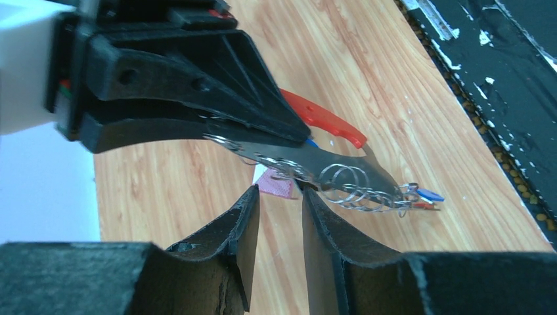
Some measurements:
[request] If the pink packet at (276, 186) is the reference, is the grey fob at (374, 174) farther from the camera or closer?
Options: farther | closer
[reply] closer
[request] The grey fob at (374, 174) right of hand?
Options: Yes | No
[reply] Yes
[request] Judging by the photo, is the pink packet at (276, 186) more to the left or more to the right than the grey fob at (374, 174)?
Options: right | left
[reply] left
